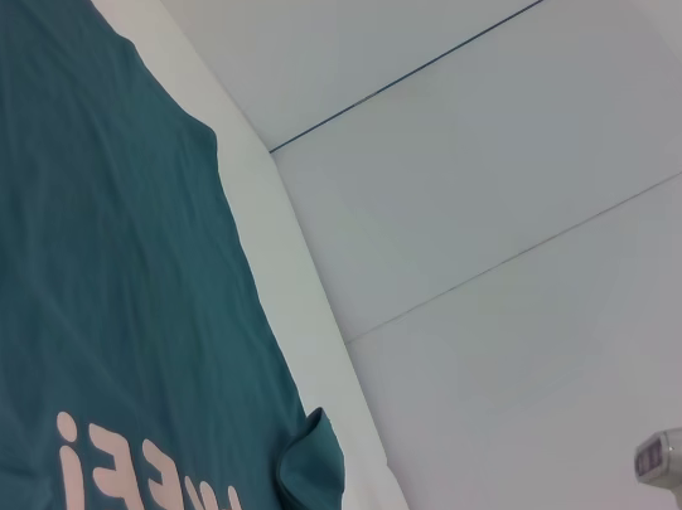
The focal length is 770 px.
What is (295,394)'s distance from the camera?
2.183 ft

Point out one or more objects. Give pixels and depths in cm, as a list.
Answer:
- shirt (61, 268): 38.8 cm

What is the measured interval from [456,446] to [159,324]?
59.5 centimetres

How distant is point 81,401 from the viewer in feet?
1.13

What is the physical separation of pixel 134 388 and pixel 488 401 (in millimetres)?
667

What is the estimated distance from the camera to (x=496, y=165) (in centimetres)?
113.7

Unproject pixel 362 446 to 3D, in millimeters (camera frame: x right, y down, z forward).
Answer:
(24, 216, 865)

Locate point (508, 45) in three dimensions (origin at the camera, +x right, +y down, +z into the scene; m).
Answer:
(0.262, -0.327, 1.214)

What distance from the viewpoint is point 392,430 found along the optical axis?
3.308 ft

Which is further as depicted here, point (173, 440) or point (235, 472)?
point (235, 472)

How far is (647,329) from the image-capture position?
3.131 ft

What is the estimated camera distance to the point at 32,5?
540 mm

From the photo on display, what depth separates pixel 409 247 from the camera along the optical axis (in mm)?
1132

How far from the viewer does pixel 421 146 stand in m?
1.20

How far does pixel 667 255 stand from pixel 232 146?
573 mm

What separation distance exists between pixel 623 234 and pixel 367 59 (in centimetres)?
47.1

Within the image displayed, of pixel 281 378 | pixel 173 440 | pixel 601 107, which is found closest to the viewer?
pixel 173 440

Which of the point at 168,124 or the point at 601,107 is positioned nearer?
the point at 168,124
